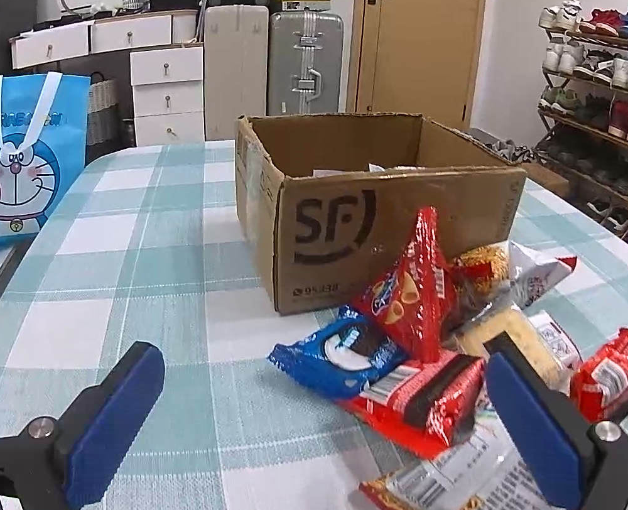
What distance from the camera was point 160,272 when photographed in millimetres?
424

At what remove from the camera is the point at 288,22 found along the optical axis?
6.542ft

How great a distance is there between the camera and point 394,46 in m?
2.63

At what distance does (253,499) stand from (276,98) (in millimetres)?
2294

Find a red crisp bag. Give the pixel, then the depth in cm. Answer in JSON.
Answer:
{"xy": [414, 287], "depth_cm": 28.6}

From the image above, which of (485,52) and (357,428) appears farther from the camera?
(485,52)

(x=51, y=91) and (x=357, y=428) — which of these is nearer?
(x=357, y=428)

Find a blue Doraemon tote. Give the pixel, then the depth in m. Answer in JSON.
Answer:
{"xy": [9, 156], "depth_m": 0.570}

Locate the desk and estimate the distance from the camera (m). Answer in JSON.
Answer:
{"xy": [135, 244], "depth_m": 0.473}

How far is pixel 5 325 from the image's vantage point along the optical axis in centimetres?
31.2

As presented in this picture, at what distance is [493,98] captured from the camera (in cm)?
292.0

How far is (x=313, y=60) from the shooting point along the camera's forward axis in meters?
2.15

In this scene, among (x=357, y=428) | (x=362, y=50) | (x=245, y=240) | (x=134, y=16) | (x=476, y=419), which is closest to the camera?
(x=476, y=419)

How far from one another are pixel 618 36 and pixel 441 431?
2.40 metres

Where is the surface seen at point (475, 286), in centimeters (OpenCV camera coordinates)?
(14.6, 2.9, 32.9)

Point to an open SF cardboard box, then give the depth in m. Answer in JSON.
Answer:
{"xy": [386, 231], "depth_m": 0.363}

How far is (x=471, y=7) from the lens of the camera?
2567 millimetres

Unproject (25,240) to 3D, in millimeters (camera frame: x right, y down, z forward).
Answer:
(-610, -21, 651)

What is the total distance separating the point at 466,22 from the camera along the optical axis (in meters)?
2.64

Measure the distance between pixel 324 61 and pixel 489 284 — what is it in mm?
2207

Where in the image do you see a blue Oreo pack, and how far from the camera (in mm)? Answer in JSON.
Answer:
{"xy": [342, 353], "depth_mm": 284}

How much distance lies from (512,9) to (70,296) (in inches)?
135.33
